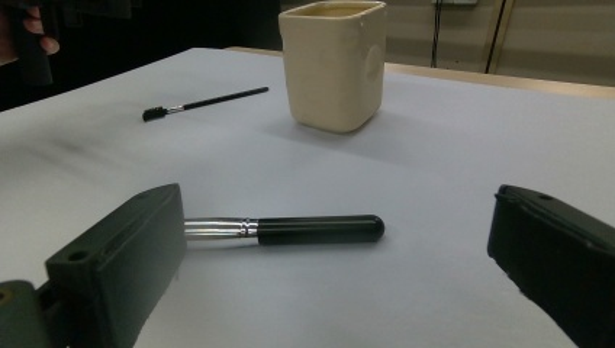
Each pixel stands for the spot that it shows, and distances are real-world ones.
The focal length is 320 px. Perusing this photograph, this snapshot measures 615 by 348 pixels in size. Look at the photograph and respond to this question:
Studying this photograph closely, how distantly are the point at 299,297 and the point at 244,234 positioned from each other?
2.09 inches

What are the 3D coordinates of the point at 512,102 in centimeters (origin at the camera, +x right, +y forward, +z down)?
(22.5, 34.1, -7.7)

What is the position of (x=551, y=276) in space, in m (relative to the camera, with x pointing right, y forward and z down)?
(0.056, 0.071, 0.024)

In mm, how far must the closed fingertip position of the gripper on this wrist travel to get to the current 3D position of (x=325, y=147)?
190

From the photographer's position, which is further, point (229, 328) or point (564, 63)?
point (564, 63)

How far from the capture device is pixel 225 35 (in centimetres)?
116.7

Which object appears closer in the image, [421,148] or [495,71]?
[421,148]

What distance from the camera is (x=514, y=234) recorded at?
0.081 meters

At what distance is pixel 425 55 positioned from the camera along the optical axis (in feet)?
4.673

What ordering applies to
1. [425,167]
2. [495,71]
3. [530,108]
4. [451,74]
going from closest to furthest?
[425,167]
[530,108]
[451,74]
[495,71]

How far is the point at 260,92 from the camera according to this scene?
425mm

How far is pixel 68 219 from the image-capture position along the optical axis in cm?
24.6

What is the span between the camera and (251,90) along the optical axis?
0.425 m

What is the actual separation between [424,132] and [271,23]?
4.059 ft

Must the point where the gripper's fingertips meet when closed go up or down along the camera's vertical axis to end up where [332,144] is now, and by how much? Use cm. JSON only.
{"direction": "up", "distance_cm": 3.4}

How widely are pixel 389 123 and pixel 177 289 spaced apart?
0.245 meters

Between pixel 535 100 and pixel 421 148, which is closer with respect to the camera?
pixel 421 148

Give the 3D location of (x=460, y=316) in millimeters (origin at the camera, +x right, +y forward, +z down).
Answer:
(77, 157, 73)

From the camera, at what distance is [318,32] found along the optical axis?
10.28 inches

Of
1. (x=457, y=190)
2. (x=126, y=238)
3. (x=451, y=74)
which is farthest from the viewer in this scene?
(x=451, y=74)

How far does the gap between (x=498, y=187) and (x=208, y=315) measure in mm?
215

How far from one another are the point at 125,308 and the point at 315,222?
0.145 metres

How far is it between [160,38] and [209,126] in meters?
0.779

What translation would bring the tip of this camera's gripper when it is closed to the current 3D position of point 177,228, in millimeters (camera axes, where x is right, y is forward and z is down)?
(-43, -30, 8)

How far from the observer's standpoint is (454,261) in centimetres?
18.4

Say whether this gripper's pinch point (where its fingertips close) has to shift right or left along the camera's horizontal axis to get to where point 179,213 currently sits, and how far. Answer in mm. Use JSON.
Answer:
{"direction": "left", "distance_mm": 42}

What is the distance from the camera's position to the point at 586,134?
279 mm
